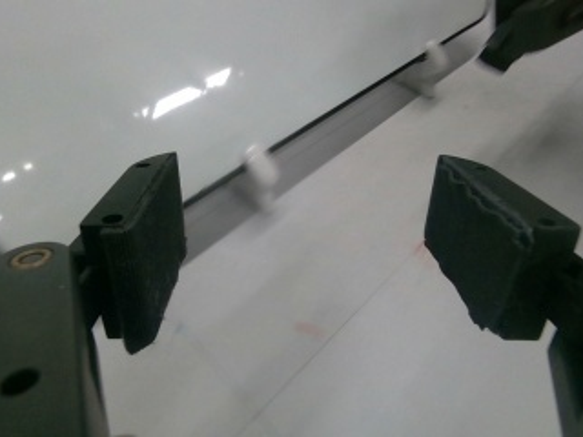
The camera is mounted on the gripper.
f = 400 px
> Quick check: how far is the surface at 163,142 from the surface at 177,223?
Around 84 mm
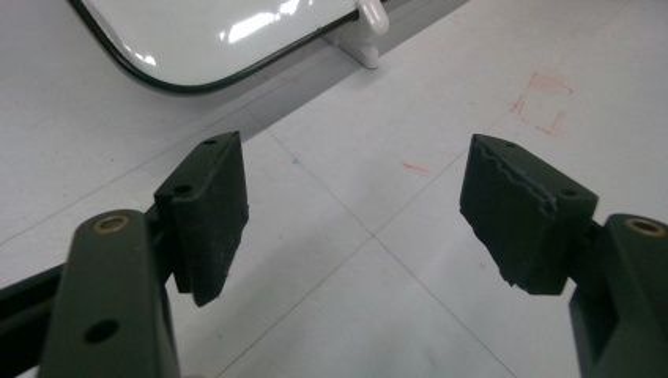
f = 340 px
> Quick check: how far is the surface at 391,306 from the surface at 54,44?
Around 222 mm
